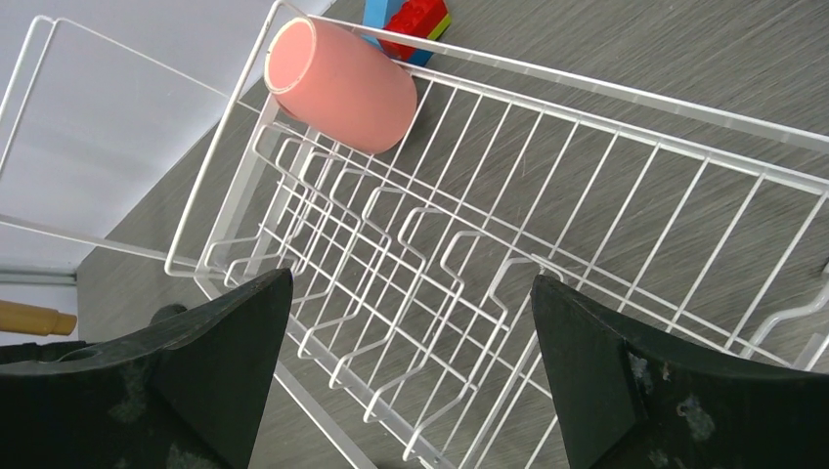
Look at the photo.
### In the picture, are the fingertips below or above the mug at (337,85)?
Below

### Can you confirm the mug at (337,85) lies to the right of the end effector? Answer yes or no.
No

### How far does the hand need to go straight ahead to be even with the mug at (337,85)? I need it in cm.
Approximately 18.8 cm

